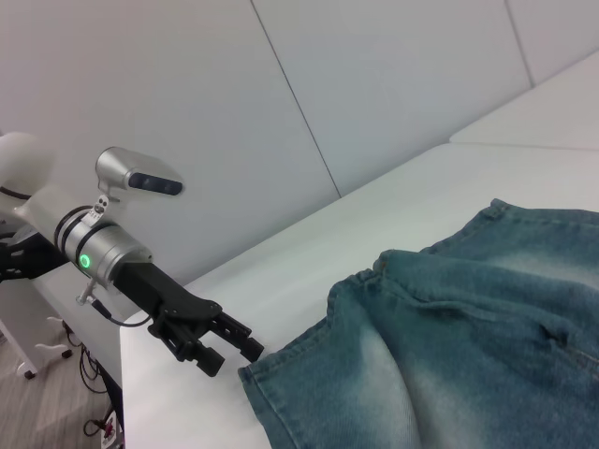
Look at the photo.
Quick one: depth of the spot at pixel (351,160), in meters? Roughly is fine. I'd estimate 0.94 m.
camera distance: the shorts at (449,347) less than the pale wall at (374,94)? yes
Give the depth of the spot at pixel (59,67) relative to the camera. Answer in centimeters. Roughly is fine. It's roughly 77 cm from the lens.
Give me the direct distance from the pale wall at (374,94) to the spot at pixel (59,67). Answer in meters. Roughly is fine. It comes to 0.47 m.
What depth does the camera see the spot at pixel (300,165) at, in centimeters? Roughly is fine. Maybe 91 cm.
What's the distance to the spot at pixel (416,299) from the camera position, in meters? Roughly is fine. About 0.49 m from the camera.
